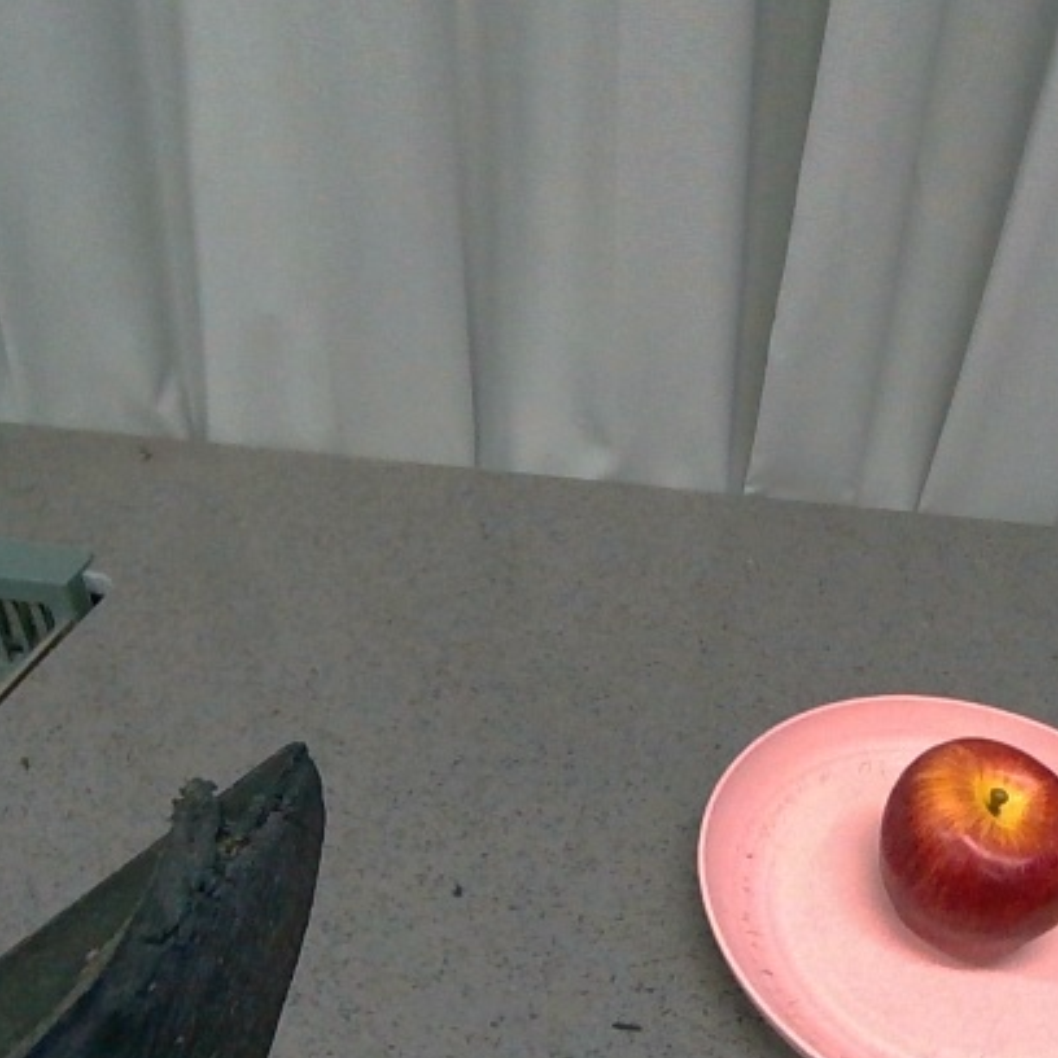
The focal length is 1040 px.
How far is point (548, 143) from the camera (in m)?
0.644
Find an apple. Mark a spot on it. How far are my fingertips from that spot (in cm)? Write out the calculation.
Where the fingertips would meet: pixel (754, 782), depth ≈ 10.2 cm
Apple: pixel (981, 823), depth ≈ 38.7 cm
Ahead = object depth − fingertip depth = 38.7 − 10.2 = 28.5 cm
Right of the fingertips ≈ 11.4 cm
Down from the fingertips ≈ 6.7 cm
Distance = √(ahead² + right² + down²) = √(28.5² + 11.4² + 6.7²) = 31.4 cm
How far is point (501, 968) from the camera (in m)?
0.408
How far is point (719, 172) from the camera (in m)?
0.632
